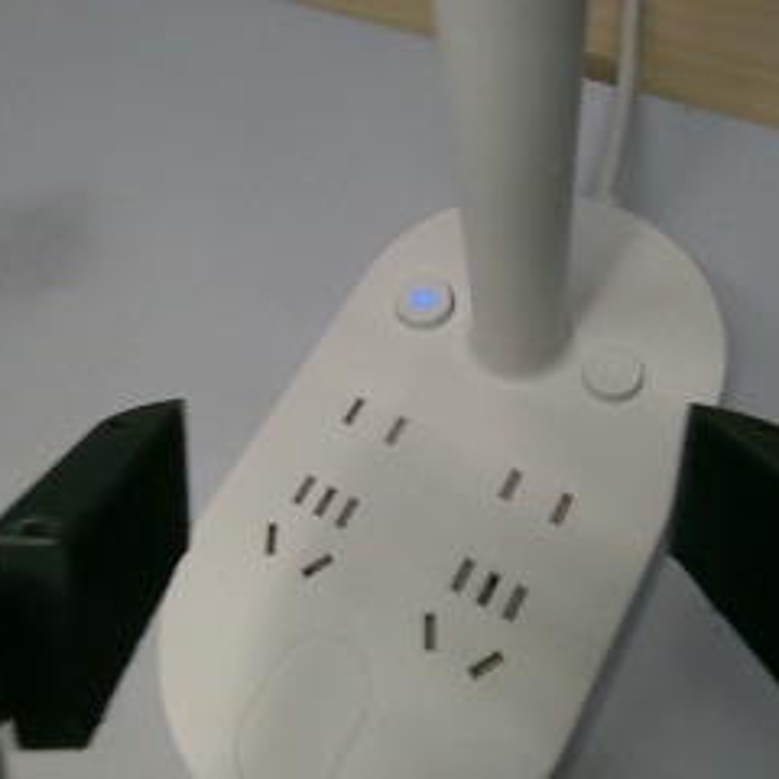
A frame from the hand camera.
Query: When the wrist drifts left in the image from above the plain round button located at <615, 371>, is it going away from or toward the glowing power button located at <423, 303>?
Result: Toward
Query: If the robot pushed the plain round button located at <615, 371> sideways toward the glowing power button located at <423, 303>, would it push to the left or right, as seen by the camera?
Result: Left
